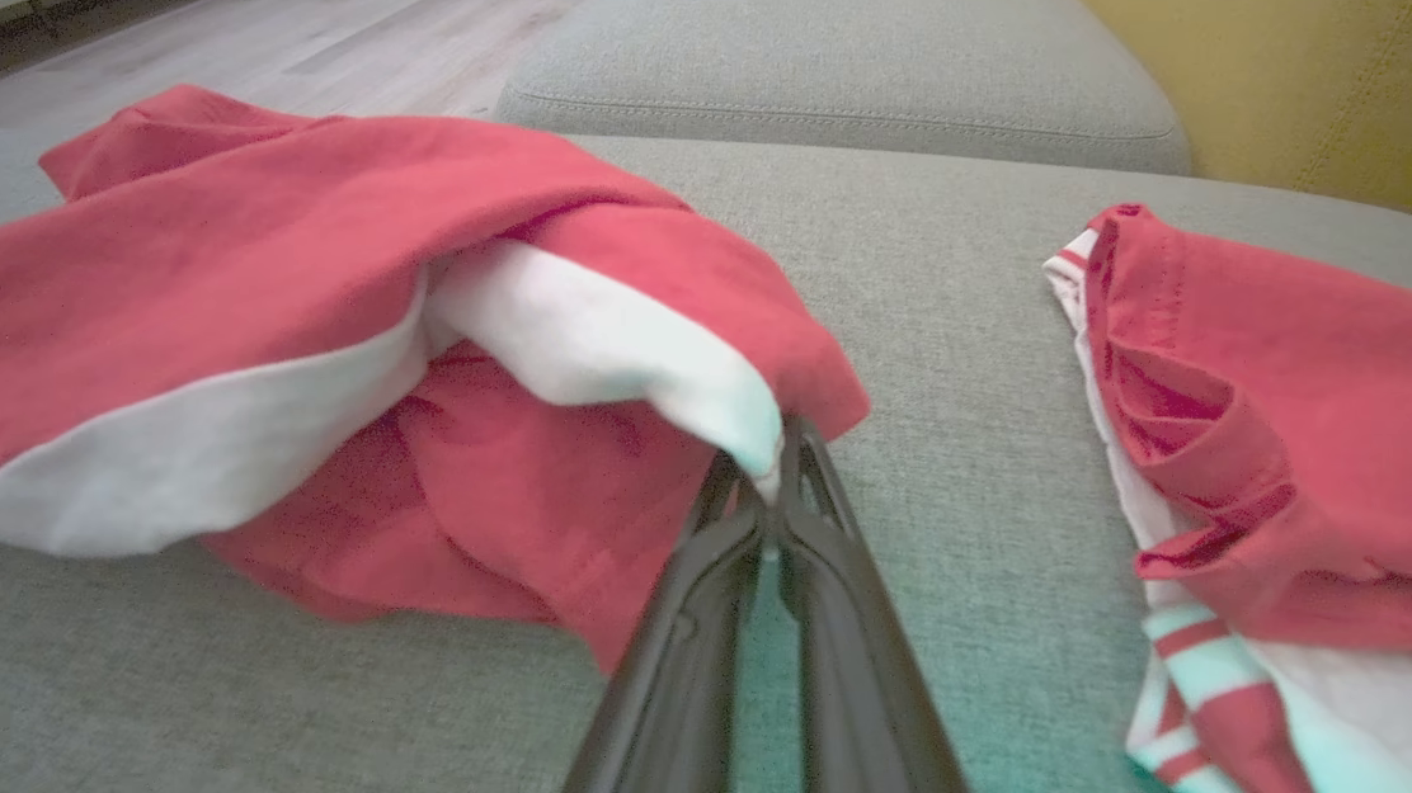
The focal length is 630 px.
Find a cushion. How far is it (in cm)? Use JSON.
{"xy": [149, 680], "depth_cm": 11.5}
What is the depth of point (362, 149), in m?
0.121
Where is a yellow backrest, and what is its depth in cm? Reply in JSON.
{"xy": [1340, 10], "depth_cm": 37.5}
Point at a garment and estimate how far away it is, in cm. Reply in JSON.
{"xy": [370, 347], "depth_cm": 9.4}
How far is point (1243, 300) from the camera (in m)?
0.150
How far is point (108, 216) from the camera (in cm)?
11.7
